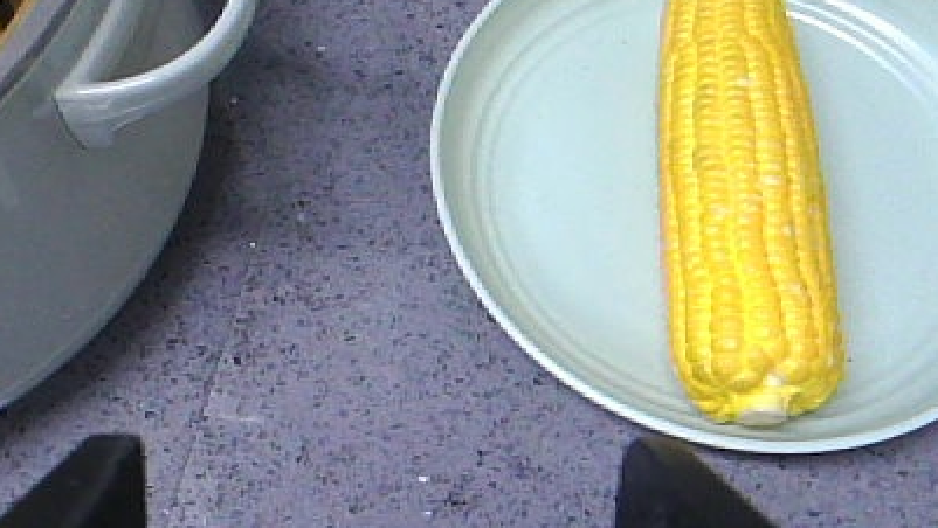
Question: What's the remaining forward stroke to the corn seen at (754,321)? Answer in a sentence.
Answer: In the gripper's forward direction, the gap from the tips to the corn seen at (754,321) measures 18.7 cm.

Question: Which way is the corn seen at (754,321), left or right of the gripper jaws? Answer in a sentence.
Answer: Aligning the TCP with the corn seen at (754,321) requires a shift to the right.

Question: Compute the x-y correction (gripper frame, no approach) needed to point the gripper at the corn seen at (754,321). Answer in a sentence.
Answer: The in-plane displacement from the gripper axis to the corn seen at (754,321) amounts to 10.1 cm right and 6.7 cm down.

